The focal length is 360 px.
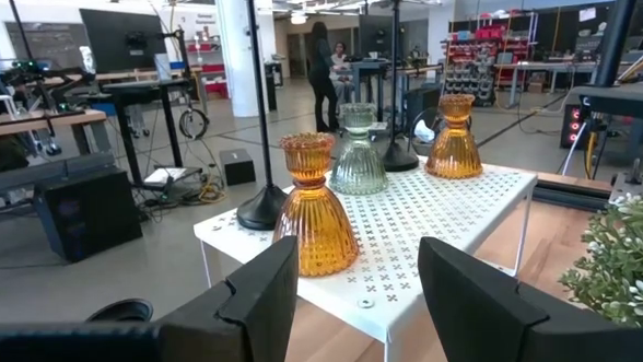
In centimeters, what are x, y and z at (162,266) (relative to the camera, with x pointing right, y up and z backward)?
(-93.6, -50.3, -208.2)

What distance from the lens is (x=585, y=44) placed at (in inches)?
183.09

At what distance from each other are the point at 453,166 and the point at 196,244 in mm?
2175

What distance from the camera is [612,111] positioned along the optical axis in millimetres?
888

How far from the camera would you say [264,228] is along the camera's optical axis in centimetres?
32.1

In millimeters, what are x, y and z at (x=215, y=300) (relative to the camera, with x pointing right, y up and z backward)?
(-20, -22, -66)

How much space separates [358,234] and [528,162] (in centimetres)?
346.7

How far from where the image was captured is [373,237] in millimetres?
309

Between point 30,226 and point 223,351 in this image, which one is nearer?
point 223,351

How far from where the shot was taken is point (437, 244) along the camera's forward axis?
97 mm

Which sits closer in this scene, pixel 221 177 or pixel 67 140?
pixel 67 140

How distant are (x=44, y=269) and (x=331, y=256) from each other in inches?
100.56

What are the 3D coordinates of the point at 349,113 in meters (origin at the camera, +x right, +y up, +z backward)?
(0.030, 0.072, -0.379)

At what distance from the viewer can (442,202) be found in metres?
0.37

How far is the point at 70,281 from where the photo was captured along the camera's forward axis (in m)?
2.00

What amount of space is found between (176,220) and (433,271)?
9.305ft

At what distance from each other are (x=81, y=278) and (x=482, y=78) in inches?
209.43

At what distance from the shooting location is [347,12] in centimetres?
500.1

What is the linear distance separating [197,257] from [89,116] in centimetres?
121.4

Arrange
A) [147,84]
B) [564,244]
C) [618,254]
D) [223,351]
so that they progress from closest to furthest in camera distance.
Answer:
[223,351] → [618,254] → [564,244] → [147,84]

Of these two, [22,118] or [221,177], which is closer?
[22,118]

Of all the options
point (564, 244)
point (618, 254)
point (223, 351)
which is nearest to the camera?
point (223, 351)

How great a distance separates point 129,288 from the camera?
190.4 centimetres
